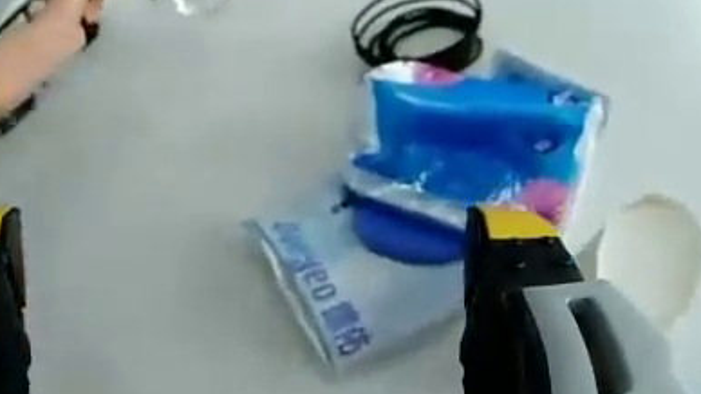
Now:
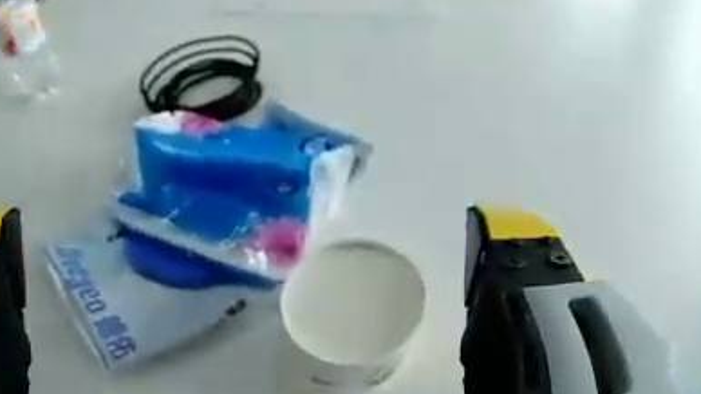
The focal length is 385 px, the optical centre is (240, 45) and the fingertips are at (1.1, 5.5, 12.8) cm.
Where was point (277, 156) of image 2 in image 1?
[544, 106]
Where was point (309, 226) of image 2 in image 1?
[576, 187]
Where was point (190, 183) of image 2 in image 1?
[438, 141]
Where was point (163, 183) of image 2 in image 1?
[406, 142]
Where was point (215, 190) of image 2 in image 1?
[466, 149]
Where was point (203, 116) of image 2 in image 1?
[434, 67]
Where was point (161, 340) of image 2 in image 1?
[400, 330]
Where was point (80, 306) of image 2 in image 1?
[304, 293]
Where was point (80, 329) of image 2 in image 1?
[302, 321]
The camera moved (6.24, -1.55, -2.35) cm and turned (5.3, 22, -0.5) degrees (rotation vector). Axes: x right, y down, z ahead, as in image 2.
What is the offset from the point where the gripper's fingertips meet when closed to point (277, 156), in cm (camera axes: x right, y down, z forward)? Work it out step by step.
Match in image 1: (544, 106)
Lens distortion: too large to triangulate
Depth ≈ 20.8 cm
Right of the camera ≈ 2.1 cm
Down from the camera ≈ 6.2 cm
From the fingertips = (right, down, depth) - fingertips = (2.1, 6.2, 20.8) - (1.1, 5.5, 12.8) = (1.0, 0.7, 8.0) cm
If I closed now, would that point be between the fingertips? no
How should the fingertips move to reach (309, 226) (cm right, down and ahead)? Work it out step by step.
Match in image 1: (576, 187)
Lens distortion: too large to triangulate
Depth ≈ 19.4 cm
Right of the camera ≈ 3.8 cm
Down from the camera ≈ 10.1 cm
From the fingertips = (right, down, depth) - fingertips = (3.8, 10.1, 19.4) - (1.1, 5.5, 12.8) = (2.7, 4.6, 6.6) cm
If I closed now, would that point be between the fingertips? no
